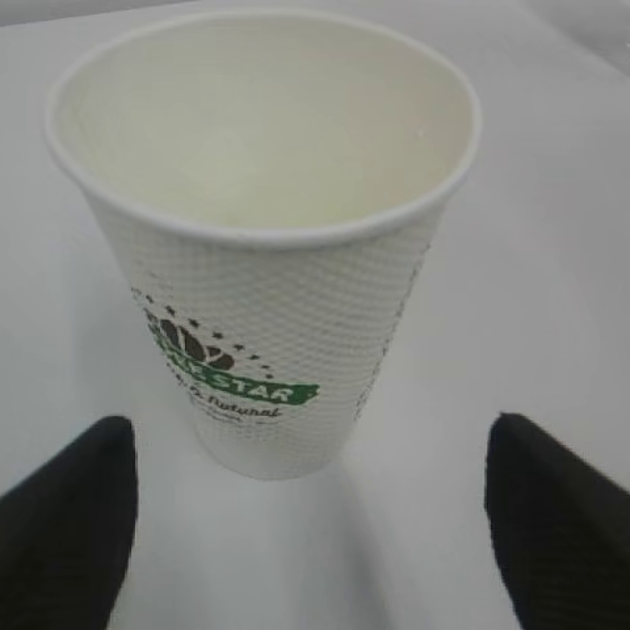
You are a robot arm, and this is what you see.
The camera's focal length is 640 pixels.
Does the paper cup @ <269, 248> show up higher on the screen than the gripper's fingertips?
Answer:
yes
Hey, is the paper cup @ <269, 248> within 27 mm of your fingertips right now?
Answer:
no
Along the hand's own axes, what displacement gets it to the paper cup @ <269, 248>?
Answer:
left by 7 mm / up by 40 mm / forward by 5 mm
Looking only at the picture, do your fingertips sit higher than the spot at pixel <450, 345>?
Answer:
no
